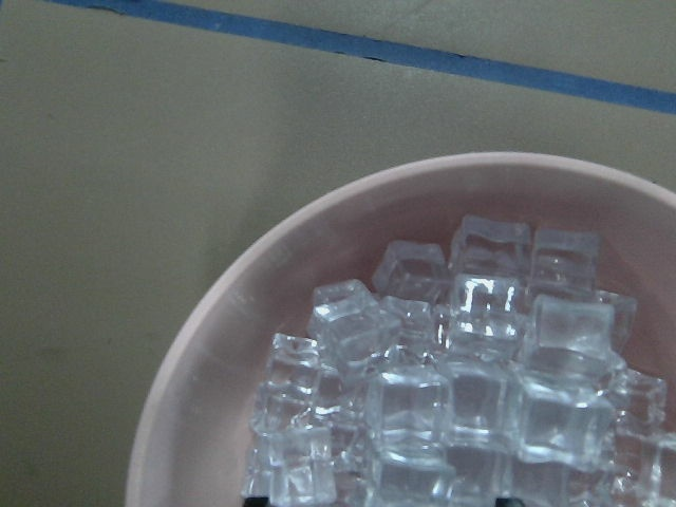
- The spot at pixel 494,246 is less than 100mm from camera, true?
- Nope
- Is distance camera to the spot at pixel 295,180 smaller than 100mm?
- Nope
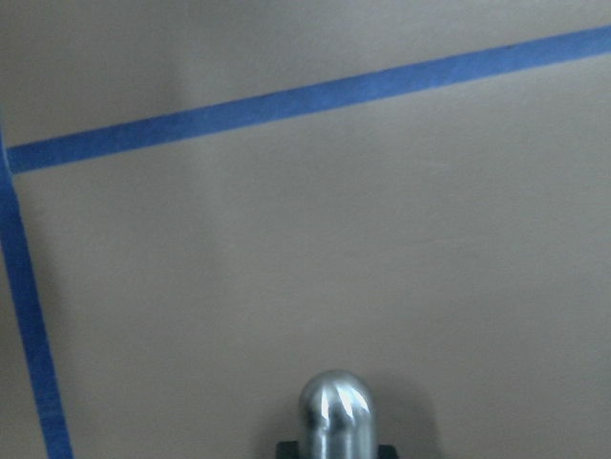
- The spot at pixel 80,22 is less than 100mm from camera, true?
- Nope
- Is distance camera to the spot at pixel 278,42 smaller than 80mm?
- Nope
